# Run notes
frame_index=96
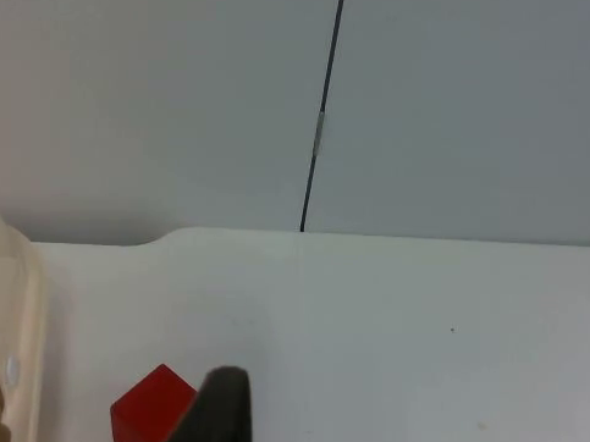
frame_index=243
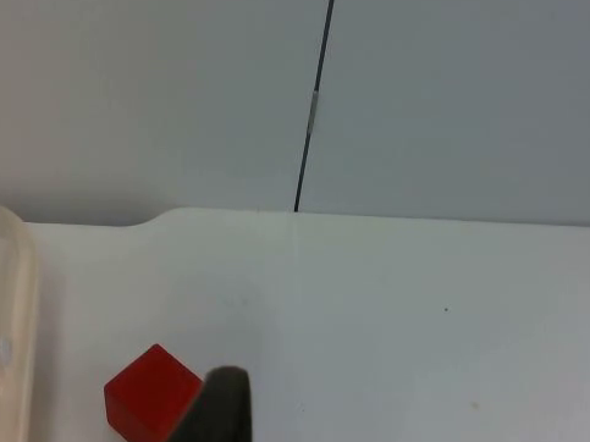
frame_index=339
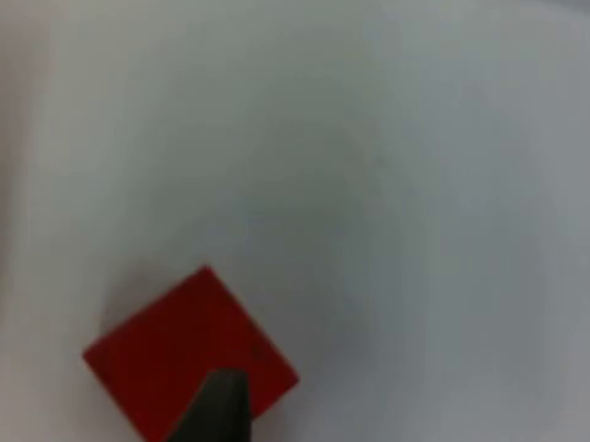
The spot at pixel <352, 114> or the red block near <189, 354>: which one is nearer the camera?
The red block near <189, 354>

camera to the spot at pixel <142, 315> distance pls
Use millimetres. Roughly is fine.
234 mm

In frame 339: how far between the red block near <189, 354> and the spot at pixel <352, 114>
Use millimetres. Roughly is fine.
149 mm

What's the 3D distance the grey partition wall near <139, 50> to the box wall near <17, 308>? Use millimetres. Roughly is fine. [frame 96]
223 mm

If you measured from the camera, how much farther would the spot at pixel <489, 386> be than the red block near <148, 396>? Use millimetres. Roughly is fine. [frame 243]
98 mm

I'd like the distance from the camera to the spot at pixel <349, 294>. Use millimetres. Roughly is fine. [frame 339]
299 mm

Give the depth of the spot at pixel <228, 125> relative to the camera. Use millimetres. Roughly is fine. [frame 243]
625 mm

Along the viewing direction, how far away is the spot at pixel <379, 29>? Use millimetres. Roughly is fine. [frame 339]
355 mm

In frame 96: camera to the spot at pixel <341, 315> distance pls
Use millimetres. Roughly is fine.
647 mm

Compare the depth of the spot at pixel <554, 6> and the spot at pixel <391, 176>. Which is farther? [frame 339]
The spot at pixel <554, 6>

